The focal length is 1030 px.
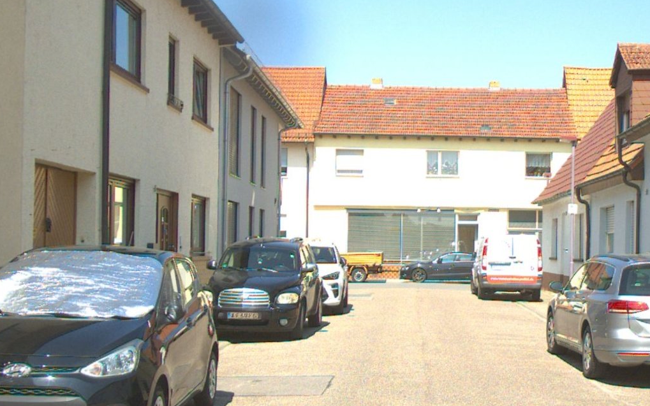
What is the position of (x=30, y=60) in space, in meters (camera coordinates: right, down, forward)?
(-3.65, -1.68, 13.42)

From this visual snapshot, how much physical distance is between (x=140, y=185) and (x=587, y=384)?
9.57m

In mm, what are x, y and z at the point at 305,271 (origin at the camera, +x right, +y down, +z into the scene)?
(-340, 1128, 18032)

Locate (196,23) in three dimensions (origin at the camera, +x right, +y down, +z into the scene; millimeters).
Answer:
(-2749, -3693, 22896)

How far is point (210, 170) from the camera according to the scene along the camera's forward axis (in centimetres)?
2472

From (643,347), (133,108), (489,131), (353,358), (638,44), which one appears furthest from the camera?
(489,131)

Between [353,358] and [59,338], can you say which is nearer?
[59,338]

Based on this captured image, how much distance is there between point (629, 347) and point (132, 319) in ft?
19.7

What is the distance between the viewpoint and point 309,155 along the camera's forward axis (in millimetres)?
49277

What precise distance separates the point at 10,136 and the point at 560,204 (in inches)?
957

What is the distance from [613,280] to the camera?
38.6 feet

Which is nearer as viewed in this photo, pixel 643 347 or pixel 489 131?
pixel 643 347

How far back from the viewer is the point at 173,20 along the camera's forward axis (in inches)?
824

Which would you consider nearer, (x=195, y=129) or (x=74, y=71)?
(x=74, y=71)

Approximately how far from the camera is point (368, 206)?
4882cm

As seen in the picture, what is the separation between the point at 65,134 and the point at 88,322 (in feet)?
24.2

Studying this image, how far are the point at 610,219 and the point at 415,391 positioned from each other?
670 inches

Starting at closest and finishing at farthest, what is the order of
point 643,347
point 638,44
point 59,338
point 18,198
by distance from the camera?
point 59,338 → point 643,347 → point 18,198 → point 638,44

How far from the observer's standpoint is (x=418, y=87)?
53084mm

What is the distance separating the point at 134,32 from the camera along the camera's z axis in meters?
18.8

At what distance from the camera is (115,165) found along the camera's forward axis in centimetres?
1701

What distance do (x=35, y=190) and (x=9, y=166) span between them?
2.73 feet

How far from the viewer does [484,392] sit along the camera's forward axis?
35.4 ft
